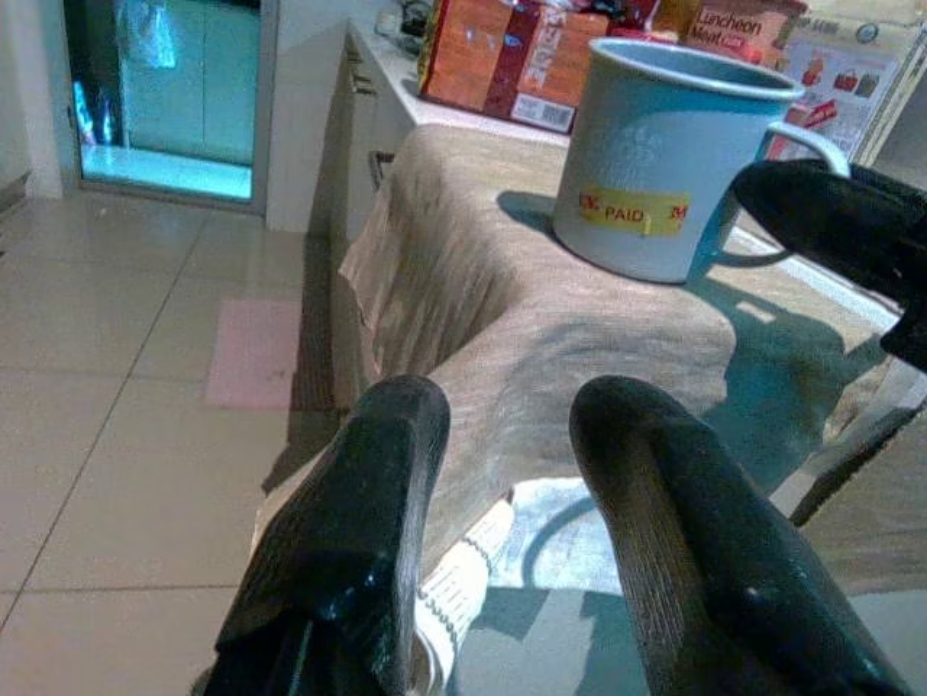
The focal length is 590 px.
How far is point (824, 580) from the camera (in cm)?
6.0
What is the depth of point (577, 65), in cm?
59.7
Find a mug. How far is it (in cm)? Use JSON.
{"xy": [674, 119], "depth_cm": 21.7}
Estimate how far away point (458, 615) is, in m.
0.213
